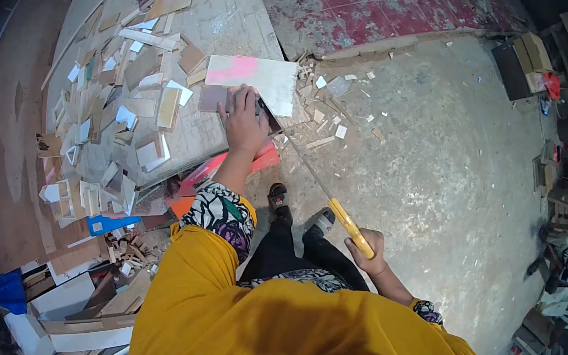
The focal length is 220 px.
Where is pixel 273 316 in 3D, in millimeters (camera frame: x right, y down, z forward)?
(-13, 154, 210)

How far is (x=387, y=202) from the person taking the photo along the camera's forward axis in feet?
3.824

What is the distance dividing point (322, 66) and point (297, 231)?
948mm

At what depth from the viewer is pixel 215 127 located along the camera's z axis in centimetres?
49.7

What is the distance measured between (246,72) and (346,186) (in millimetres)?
884

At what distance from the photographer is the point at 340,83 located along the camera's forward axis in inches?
44.97

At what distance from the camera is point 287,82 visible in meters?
0.480

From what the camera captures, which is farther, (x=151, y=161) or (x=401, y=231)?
(x=401, y=231)

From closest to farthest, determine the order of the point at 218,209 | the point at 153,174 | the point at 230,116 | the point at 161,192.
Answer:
the point at 218,209 < the point at 230,116 < the point at 153,174 < the point at 161,192

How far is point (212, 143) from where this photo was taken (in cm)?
50.4

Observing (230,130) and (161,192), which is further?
(161,192)

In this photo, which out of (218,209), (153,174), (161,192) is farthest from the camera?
(161,192)

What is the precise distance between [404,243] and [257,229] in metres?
0.916

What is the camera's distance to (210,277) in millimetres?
231

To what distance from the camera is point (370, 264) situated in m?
0.387

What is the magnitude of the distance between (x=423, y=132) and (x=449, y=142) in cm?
22.1

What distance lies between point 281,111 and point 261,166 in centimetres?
46.9

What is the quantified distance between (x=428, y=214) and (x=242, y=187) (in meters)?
1.240

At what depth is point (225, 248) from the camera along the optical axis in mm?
306

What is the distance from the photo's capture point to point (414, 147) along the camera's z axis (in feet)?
3.708

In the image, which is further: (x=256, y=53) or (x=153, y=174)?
(x=153, y=174)

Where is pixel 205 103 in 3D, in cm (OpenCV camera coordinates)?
(-19.2, -18.1, 49.4)

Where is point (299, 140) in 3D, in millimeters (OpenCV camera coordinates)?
(85, -202, 1207)
